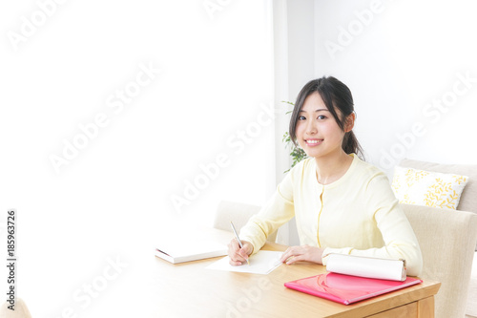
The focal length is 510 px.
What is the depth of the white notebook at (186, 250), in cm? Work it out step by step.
Endpoints: (154, 254), (226, 246)
Actual span ≈ 24.2 cm
Span in pixels = √((226 − 154)² + (254 − 246)²) = 72 px
Depth = focal length × actual span ÷ span in pixels = 510 × 24.2 ÷ 72 = 171.4 cm
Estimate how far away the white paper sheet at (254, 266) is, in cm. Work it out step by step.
Endpoints: (207, 267), (282, 252)
Actual span ≈ 23.5 cm
Span in pixels = √((282 − 207)² + (267 − 252)²) = 76 px
Depth = focal length × actual span ÷ span in pixels = 510 × 23.5 ÷ 76 = 157.7 cm
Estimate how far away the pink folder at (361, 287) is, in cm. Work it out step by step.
Endpoints: (284, 285), (422, 281)
Actual span ≈ 33.9 cm
Span in pixels = √((422 − 284)² + (285 − 281)²) = 138 px
Depth = focal length × actual span ÷ span in pixels = 510 × 33.9 ÷ 138 = 125.3 cm
